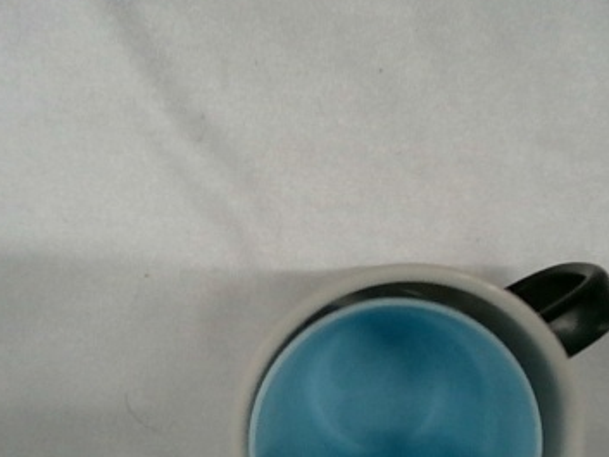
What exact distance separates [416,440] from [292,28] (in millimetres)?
157

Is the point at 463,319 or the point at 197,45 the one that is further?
the point at 197,45

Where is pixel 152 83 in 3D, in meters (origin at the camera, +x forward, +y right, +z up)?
(0.258, -0.056, 0.053)

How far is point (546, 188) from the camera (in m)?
0.258

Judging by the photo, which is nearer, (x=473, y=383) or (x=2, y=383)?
(x=473, y=383)

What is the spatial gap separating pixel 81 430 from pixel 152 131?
118 millimetres

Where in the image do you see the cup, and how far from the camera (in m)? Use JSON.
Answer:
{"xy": [394, 442], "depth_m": 0.221}

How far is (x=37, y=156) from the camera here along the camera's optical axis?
0.846ft

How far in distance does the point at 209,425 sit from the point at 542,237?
15.0 centimetres

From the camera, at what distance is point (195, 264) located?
25.8 centimetres

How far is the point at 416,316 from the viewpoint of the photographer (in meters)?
0.199

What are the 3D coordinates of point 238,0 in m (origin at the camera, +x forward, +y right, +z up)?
(0.258, -0.024, 0.084)

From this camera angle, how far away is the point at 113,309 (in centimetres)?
25.8

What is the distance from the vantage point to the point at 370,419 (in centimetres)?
22.4

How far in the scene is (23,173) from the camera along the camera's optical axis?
0.846 ft

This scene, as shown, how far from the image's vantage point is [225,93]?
258 millimetres

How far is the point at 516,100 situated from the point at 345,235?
0.275ft
